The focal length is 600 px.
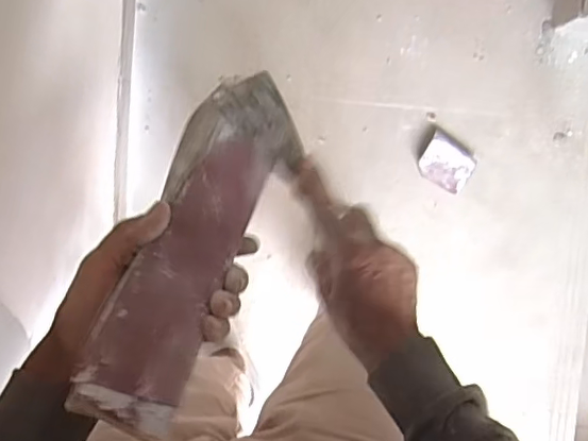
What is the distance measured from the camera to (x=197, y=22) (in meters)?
1.154

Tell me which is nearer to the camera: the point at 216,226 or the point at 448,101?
the point at 216,226

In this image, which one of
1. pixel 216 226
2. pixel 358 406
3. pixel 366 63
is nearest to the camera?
pixel 216 226

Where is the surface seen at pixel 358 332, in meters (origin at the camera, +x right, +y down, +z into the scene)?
(0.050, 0.086, 0.461)

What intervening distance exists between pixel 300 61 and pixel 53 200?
23.58 inches

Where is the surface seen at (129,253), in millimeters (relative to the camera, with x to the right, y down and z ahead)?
(-107, 22, 391)

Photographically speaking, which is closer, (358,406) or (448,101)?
(358,406)

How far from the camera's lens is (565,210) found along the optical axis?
3.904ft

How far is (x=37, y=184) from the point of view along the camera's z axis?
2.210ft

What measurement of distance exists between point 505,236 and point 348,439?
84.3cm

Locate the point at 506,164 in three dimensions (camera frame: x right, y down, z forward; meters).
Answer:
(0.419, -0.109, 1.196)

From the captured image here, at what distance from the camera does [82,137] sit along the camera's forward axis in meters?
0.839

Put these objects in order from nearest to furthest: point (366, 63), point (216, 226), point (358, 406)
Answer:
point (216, 226) → point (358, 406) → point (366, 63)

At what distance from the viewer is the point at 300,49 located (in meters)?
1.163

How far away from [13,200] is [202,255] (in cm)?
29.8

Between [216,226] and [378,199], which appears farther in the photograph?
[378,199]

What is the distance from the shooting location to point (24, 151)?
2.073ft

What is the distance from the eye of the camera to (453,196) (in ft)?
3.903

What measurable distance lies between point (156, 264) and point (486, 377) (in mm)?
1028

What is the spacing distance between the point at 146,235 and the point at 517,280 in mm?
1000

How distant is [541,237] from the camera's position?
1.198m

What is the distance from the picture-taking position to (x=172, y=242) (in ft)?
1.300

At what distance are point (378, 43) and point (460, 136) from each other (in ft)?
0.798
